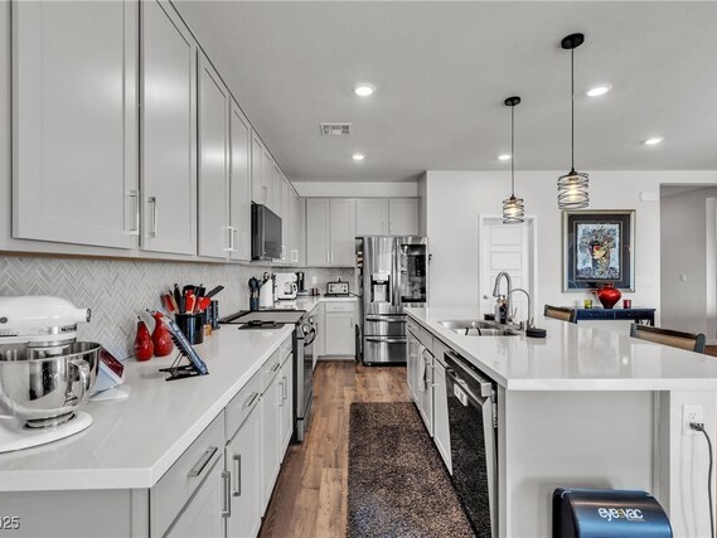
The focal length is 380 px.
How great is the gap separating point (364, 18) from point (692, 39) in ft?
6.32

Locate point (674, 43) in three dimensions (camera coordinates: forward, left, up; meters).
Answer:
(2.28, -1.86, 1.33)

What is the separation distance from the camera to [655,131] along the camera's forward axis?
3.77m

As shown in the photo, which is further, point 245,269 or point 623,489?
point 245,269

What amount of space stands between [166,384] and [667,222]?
28.8ft

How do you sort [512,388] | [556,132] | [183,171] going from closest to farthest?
[512,388]
[183,171]
[556,132]

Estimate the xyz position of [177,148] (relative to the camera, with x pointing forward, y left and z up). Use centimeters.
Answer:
(160, 77, 51)

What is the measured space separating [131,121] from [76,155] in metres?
0.34

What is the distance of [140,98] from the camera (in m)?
1.33

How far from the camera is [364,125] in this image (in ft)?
11.5

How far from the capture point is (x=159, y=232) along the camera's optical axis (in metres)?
1.43

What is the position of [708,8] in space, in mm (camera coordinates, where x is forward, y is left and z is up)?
(1984, -1790, 1335)

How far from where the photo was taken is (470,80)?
269cm

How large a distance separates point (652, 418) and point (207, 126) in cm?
236

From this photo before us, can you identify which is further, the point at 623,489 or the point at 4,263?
the point at 623,489

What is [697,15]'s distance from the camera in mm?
2042

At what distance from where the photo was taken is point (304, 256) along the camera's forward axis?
5654 millimetres

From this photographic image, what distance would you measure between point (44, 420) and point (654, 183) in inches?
261

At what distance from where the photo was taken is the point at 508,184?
17.1 ft

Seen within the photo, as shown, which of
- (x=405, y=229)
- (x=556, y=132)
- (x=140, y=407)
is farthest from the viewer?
(x=405, y=229)

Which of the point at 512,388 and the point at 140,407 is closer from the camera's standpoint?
the point at 140,407

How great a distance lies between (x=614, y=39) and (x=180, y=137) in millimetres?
2441

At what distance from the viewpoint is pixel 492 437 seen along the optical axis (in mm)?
1477
